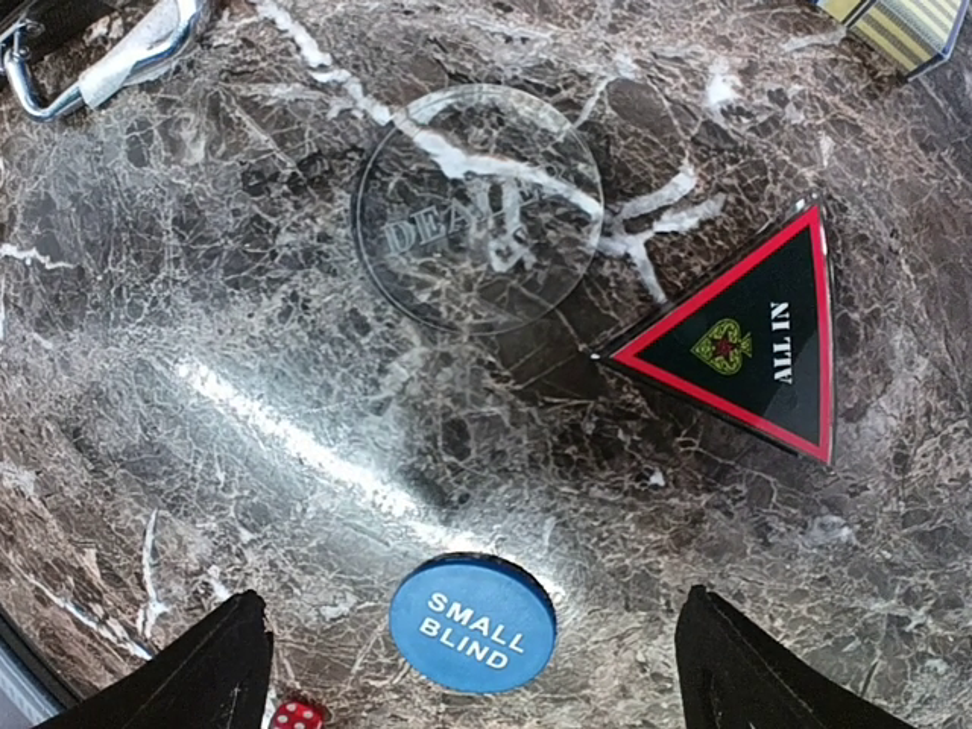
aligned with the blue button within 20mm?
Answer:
nope
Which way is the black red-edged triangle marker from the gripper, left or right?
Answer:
right
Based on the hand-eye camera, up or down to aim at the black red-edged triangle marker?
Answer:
up
